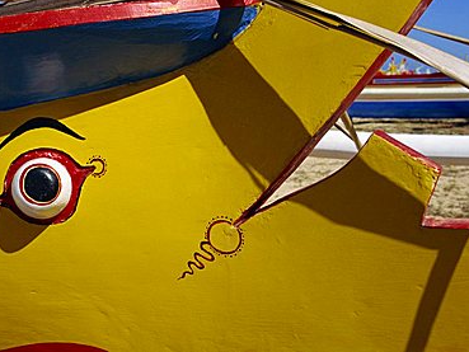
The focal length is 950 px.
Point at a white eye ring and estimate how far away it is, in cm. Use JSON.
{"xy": [38, 206], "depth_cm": 140.4}
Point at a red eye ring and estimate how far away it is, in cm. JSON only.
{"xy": [56, 196], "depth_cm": 140.4}
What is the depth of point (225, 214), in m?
1.39
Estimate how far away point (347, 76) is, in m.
1.37
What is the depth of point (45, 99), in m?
1.44
